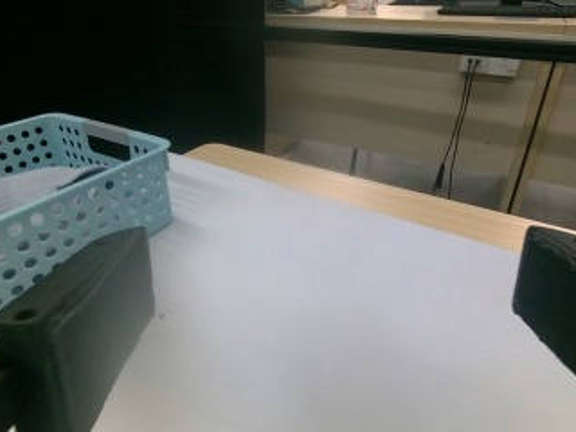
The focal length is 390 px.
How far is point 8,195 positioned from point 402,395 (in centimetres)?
34.4

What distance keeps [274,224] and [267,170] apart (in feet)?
0.56

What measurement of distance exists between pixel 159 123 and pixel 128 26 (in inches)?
9.99

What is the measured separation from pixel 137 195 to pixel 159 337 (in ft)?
0.44

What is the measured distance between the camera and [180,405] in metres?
0.23

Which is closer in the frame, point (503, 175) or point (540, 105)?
point (540, 105)

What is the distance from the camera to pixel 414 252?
341 millimetres

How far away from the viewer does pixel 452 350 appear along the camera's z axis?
25.6 cm

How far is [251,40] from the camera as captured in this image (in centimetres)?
118.2

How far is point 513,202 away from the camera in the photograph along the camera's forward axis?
1349 mm

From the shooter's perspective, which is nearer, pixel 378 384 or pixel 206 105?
pixel 378 384

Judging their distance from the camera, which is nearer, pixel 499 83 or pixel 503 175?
pixel 499 83

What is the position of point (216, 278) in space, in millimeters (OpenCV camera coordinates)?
(-59, 52, 328)

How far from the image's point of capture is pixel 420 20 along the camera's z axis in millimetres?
1127

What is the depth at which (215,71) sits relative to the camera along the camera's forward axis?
1.23m

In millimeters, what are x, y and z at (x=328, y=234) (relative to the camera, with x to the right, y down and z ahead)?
(39, 18, 370)

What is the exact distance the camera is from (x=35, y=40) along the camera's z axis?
2.499 ft
